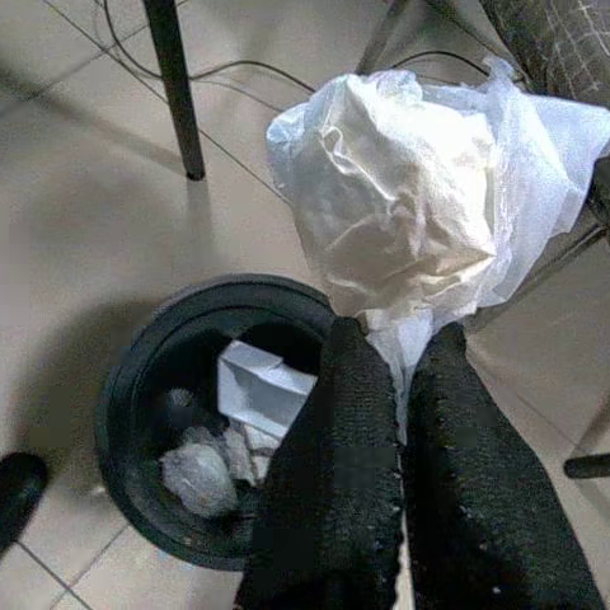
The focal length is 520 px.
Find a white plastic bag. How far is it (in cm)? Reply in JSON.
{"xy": [428, 193], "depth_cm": 7.4}
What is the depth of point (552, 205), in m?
0.09
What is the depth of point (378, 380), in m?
0.07
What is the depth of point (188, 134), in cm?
66.4
